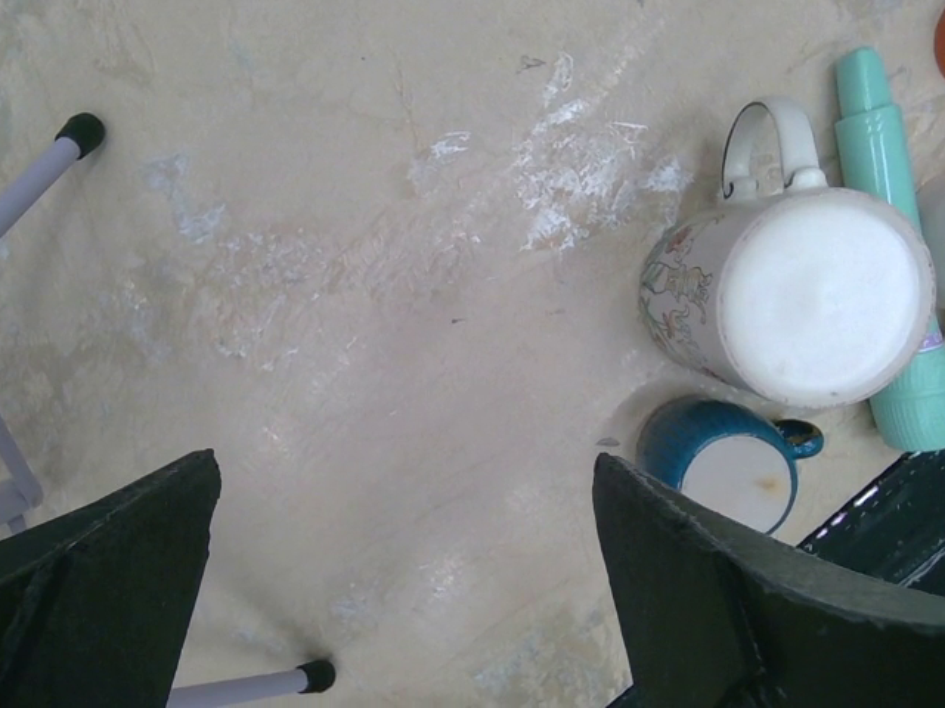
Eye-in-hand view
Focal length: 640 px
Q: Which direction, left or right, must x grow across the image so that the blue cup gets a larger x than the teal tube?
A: left
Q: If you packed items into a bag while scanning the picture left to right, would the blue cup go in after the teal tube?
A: no
